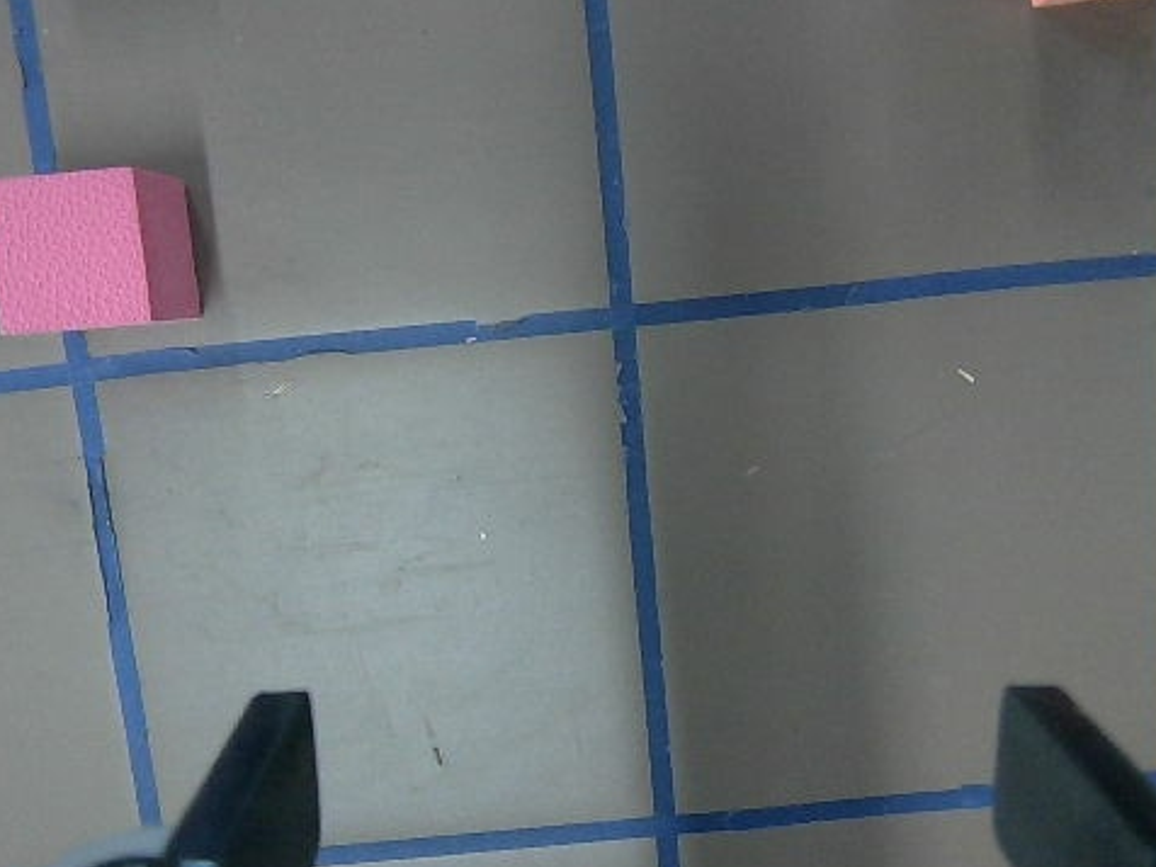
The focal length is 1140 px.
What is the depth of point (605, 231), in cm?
48.9
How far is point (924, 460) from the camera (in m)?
0.503
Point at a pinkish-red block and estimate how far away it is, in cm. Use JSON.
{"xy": [86, 244], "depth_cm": 43.3}
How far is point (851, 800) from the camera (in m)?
0.529
